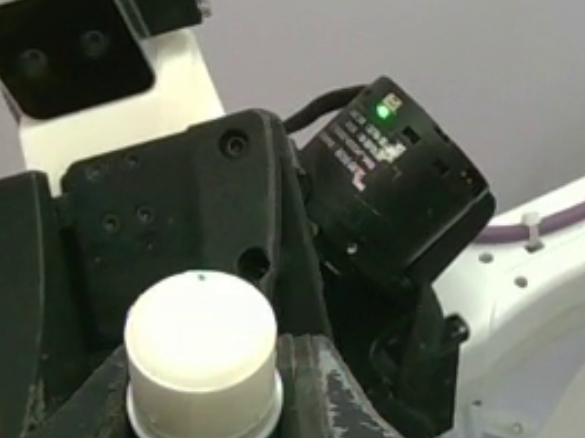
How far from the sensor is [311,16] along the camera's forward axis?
773 mm

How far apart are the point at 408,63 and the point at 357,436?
2.297ft

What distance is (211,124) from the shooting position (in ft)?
0.790

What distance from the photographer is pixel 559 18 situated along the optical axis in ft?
2.484

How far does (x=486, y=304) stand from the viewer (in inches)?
15.97

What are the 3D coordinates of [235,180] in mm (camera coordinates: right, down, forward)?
(-14, -10, 234)

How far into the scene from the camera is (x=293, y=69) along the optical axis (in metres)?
0.798

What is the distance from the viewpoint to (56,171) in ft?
0.874

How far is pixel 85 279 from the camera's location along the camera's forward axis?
0.253 metres

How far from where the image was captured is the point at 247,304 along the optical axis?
0.112 metres

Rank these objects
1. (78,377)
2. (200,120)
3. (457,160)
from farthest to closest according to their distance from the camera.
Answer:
(457,160), (200,120), (78,377)

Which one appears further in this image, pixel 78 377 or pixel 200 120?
pixel 200 120

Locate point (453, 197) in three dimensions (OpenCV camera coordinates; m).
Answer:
(0.055, -0.007, 0.327)

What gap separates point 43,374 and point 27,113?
8.4 centimetres

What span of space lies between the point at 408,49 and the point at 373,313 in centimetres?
46.4

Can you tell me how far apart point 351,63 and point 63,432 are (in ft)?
2.313

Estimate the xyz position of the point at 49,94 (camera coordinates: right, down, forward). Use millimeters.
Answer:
(-68, -35, 266)

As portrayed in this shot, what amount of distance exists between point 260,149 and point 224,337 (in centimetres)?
12.9

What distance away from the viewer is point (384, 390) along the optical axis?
14.03 inches

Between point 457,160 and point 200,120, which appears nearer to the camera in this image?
point 200,120

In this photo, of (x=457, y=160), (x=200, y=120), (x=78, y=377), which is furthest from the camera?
(x=457, y=160)

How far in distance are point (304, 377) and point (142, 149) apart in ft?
0.439
